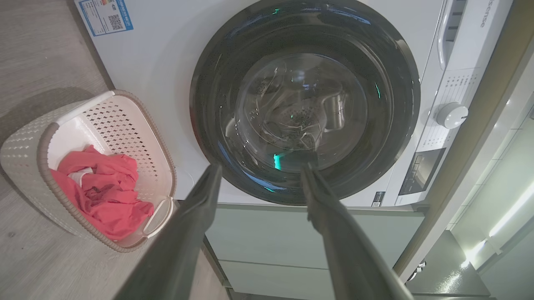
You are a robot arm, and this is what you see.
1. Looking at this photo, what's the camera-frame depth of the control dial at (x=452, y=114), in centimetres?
41.6
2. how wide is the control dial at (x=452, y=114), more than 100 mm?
no
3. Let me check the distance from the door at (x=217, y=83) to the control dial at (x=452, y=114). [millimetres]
493
